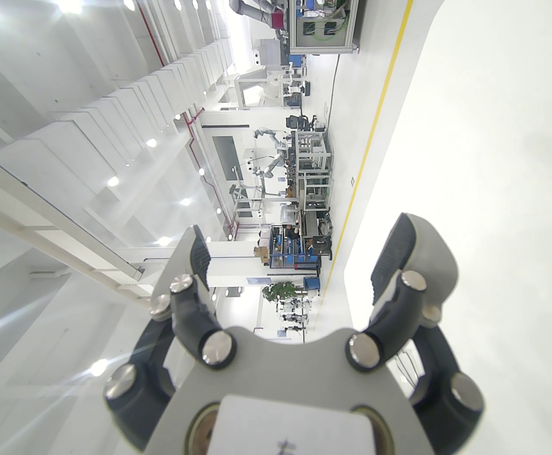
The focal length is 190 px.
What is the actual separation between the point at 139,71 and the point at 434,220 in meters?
6.198

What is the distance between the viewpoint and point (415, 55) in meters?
1.443

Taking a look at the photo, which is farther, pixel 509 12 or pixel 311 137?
pixel 311 137

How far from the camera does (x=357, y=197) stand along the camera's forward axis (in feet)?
9.048

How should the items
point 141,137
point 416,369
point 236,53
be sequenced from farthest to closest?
point 236,53
point 141,137
point 416,369

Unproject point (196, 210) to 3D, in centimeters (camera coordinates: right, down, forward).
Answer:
(-313.3, -7.8, 622.5)

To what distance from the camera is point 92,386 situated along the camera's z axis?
11.471ft

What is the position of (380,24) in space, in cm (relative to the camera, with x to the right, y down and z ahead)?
(90.0, -194.2, 197.7)

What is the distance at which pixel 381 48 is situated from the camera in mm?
1942

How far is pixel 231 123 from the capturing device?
6.268 metres

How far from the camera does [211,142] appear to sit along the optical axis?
21.332ft

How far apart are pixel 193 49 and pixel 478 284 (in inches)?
286.79

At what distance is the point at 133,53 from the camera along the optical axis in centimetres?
406.8

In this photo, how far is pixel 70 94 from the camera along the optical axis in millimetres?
3155

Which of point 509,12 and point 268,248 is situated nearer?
point 509,12

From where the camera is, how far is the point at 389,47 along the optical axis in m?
1.801

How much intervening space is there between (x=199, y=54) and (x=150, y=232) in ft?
15.461

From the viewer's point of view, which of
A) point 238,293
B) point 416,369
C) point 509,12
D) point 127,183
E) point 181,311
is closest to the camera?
point 181,311

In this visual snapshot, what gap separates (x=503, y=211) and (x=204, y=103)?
7.477m

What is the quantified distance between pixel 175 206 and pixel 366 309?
608.4 centimetres

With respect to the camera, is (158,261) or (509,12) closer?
(509,12)

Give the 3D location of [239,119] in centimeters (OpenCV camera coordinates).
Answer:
(-174.3, -305.3, 622.0)

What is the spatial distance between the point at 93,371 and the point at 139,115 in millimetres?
4882
